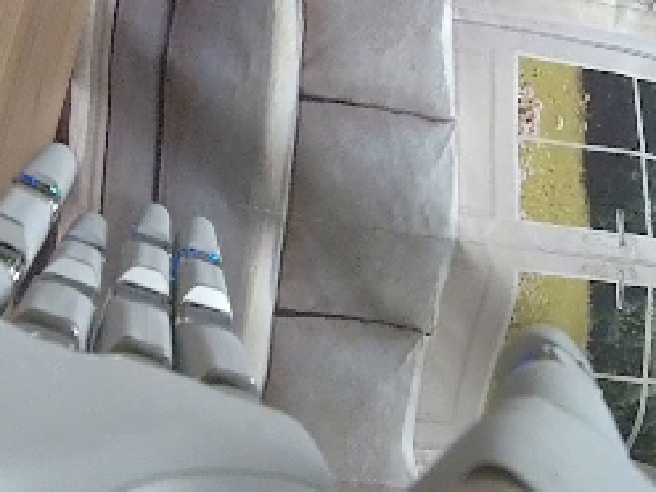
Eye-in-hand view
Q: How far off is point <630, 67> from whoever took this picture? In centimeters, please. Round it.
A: 63
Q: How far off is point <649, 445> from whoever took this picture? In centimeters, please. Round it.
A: 61
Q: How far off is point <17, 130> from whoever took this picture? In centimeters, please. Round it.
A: 36
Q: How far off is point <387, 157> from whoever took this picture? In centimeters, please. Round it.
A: 53
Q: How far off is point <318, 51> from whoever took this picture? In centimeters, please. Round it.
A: 52
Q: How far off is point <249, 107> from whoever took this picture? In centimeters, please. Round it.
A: 51
